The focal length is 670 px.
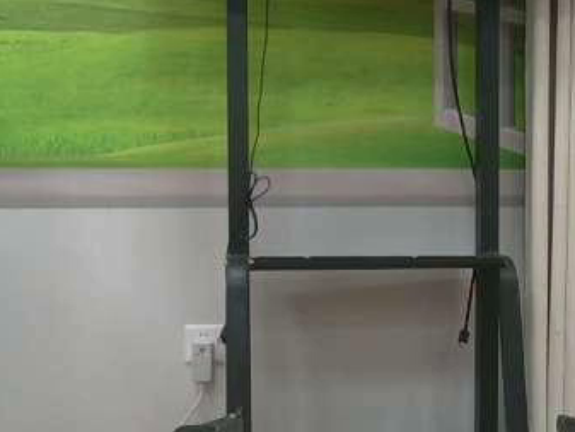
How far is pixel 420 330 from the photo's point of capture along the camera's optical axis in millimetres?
1491

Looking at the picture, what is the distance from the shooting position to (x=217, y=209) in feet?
4.931

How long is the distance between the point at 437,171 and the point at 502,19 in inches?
14.19

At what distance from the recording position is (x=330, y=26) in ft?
4.940

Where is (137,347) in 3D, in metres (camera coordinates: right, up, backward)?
(-0.327, -0.292, -1.499)

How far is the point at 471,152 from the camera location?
149.6 centimetres

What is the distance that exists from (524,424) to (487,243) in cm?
38.4

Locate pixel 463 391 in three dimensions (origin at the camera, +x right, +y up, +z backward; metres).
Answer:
(0.407, -0.408, -1.486)

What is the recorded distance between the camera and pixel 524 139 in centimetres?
148.4

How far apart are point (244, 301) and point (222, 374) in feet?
1.046

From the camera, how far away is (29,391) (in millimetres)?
1501

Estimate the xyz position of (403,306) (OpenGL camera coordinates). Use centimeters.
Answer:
(26.4, -20.7, -149.2)

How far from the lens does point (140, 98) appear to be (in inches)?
59.41

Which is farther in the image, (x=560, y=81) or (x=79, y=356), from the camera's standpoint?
(x=79, y=356)

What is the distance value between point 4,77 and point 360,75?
2.482 feet

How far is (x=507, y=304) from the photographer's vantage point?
4.074ft

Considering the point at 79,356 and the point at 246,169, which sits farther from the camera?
the point at 79,356

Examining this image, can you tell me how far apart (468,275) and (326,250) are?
33.0 centimetres

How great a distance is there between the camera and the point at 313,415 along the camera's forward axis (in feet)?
4.884

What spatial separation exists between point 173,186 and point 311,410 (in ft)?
1.918

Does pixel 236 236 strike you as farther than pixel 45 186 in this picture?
No
